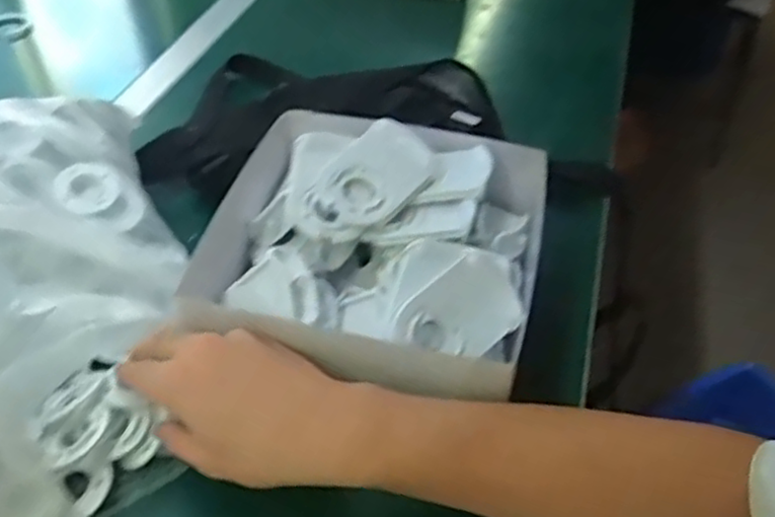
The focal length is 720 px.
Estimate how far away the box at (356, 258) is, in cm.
48.0
